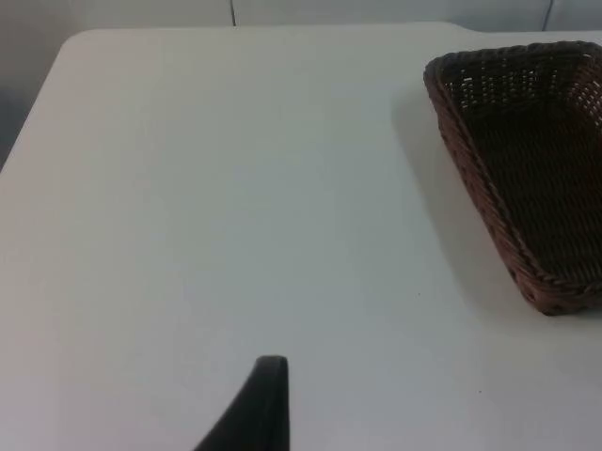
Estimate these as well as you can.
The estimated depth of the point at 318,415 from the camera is 40.9 cm.
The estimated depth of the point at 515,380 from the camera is 42.3 cm.
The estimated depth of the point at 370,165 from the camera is 57.2 cm.
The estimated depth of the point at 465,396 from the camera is 41.6 cm.
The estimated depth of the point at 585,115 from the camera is 59.1 cm.
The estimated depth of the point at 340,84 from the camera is 65.8 cm.
